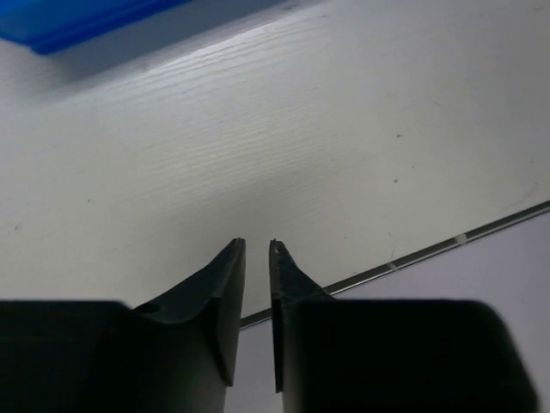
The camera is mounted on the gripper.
<question>The blue tray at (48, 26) — how far ahead of the fingertips along the approach axis? In cm, please.</question>
<answer>10.1 centimetres</answer>
<question>In which lateral direction, left or right, does the blue tray sit relative to the gripper?</question>
<answer>left</answer>
